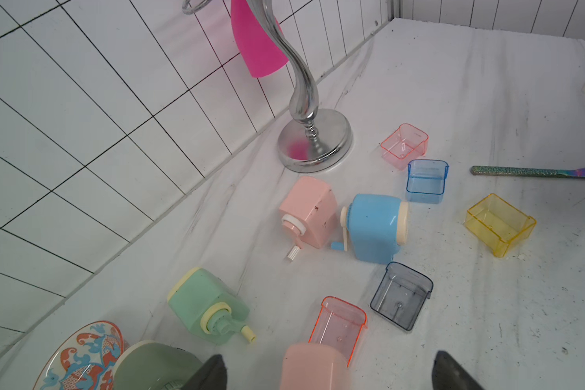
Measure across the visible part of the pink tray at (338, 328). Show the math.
Real size ≈ 5.4 cm
Edges: (316, 320), (359, 339)
Apparent size = sqrt((359 - 316)^2 + (339 - 320)^2) = 47 px
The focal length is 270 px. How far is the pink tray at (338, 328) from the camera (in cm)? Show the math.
Distance = focal length * real size / apparent size = 270 * 5.4 / 47 = 31.0 cm
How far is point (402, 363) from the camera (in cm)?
28.5
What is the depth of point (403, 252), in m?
0.353
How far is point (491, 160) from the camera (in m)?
0.400
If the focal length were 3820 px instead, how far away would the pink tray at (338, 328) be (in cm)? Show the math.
Distance = focal length * real size / apparent size = 3820 * 5.4 / 47 = 438.9 cm
